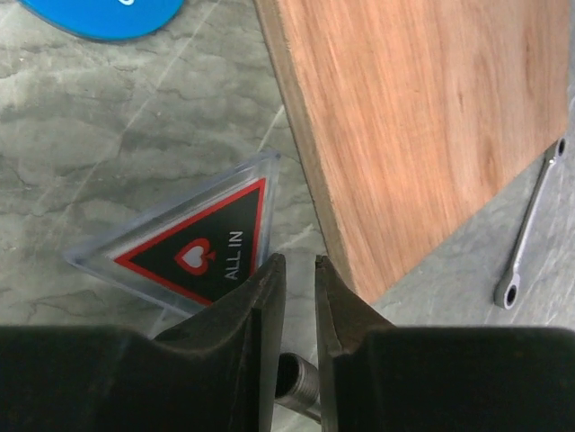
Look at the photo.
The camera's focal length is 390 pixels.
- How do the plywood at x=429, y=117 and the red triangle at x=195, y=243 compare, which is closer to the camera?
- the red triangle
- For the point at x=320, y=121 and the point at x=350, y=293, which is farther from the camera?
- the point at x=320, y=121
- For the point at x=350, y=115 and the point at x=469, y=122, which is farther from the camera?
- the point at x=469, y=122
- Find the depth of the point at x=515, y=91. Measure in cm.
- around 21.3cm
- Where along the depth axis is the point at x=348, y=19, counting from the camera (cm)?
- around 13.7cm
